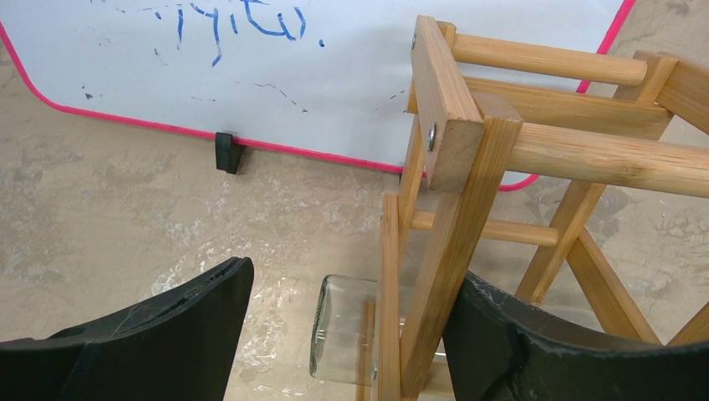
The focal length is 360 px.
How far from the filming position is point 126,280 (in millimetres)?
300

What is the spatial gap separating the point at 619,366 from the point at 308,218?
0.280 m

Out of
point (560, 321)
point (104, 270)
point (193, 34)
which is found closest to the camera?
point (560, 321)

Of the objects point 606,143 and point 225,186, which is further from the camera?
point 225,186

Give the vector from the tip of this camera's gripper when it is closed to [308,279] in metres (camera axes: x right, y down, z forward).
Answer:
(-0.036, 0.039, 0.156)

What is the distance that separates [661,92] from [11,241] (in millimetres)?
469

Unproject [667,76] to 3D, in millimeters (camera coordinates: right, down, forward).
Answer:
(146, -60, 169)

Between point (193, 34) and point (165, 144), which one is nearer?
point (193, 34)

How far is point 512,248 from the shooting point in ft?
1.030

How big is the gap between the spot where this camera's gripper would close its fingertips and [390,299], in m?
0.042

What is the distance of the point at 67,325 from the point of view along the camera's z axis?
0.959ft

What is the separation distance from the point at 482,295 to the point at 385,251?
0.109 metres

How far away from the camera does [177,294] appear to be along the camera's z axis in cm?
9.8

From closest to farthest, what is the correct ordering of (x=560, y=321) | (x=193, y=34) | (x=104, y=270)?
(x=560, y=321) < (x=193, y=34) < (x=104, y=270)

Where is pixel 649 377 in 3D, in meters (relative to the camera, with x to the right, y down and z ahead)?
(0.036, 0.021, 0.044)

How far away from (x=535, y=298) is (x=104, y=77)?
360 mm

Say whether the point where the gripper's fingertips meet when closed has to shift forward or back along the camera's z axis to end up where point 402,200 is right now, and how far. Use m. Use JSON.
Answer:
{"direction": "forward", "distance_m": 0.081}

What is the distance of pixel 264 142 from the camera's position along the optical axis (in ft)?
0.958

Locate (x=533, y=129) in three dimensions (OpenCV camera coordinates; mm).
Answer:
(41, -18, 85)

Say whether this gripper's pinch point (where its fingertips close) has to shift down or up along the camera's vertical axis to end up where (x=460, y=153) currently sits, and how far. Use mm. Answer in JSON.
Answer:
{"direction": "up", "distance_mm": 37}

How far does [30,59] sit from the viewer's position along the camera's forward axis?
0.275 metres

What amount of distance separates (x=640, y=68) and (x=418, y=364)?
0.173m

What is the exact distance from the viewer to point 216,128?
11.42 inches

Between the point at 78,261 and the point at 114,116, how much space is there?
12.7 cm

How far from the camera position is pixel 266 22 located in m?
0.233

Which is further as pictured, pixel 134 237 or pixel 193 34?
pixel 134 237

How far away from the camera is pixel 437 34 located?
148 mm
